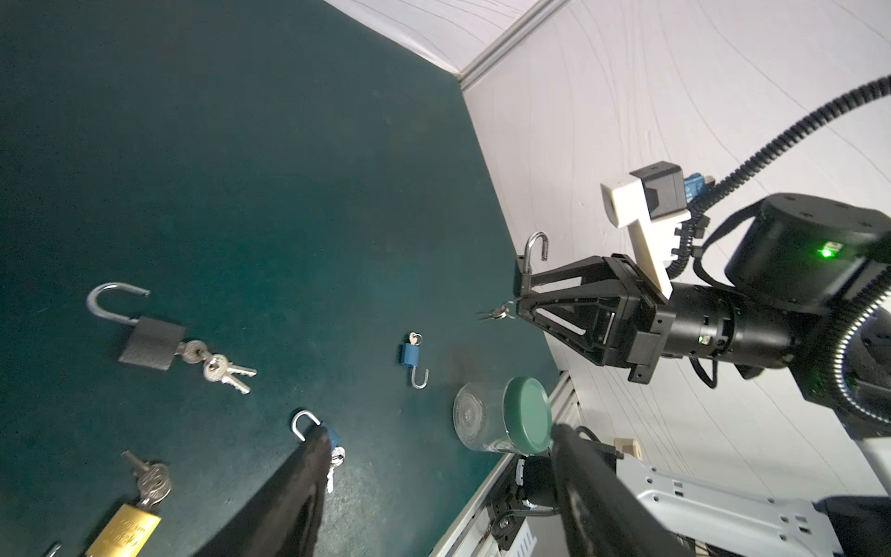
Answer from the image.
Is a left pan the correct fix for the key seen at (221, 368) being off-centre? Yes
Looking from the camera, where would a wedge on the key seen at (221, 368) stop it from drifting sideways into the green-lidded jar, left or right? Right
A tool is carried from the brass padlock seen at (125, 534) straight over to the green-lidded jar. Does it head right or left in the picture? Right
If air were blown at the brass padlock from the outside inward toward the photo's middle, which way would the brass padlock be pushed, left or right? Right
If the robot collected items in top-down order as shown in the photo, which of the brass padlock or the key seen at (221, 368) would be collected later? The brass padlock
